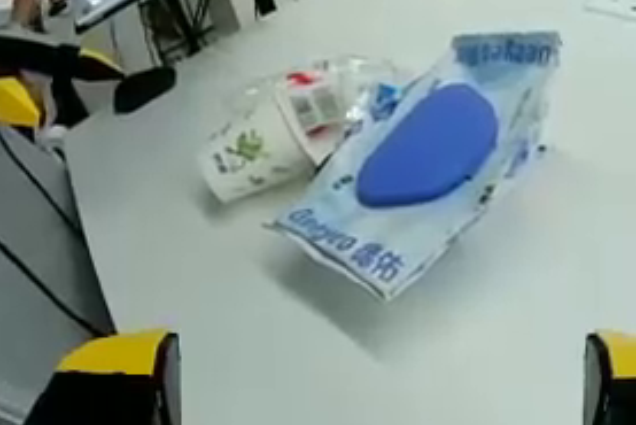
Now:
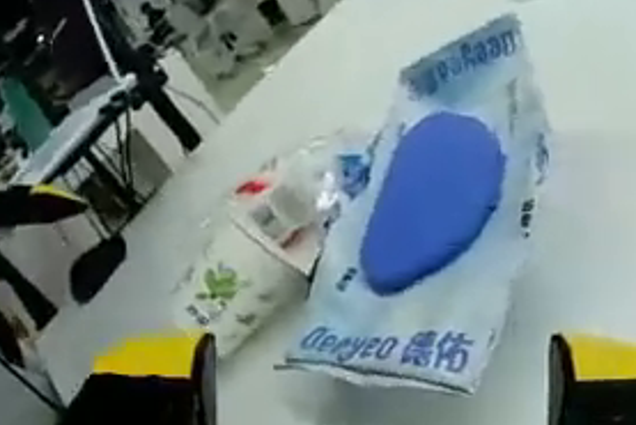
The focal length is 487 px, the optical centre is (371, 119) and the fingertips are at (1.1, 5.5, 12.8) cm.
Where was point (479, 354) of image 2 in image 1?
[405, 275]
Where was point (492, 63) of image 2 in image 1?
[524, 65]
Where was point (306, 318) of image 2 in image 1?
[302, 197]
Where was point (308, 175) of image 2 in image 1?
[351, 86]
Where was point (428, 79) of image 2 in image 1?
[471, 54]
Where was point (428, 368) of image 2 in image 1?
[366, 270]
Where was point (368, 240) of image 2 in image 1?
[370, 160]
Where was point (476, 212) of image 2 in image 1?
[453, 176]
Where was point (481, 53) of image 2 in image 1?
[519, 54]
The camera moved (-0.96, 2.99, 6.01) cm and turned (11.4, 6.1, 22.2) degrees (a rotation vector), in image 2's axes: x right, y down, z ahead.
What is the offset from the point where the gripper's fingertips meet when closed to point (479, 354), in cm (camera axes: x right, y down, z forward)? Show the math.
In image 1: (405, 275)
Lens distortion: too large to triangulate
Depth: about 16.2 cm
Right of the camera: about 4.0 cm
Down from the camera: about 8.7 cm
Offset = (right, down, depth) - fingertips = (4.0, 8.7, 16.2) - (1.1, 5.5, 12.8) = (2.9, 3.2, 3.4) cm
Between the fingers? no
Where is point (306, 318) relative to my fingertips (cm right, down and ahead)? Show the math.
In image 1: (302, 197)
Lens distortion: too large to triangulate
Depth: about 23.4 cm
Right of the camera: about -3.3 cm
Down from the camera: about 10.2 cm
Offset = (right, down, depth) - fingertips = (-3.3, 10.2, 23.4) - (1.1, 5.5, 12.8) = (-4.4, 4.7, 10.6) cm
Between the fingers? no
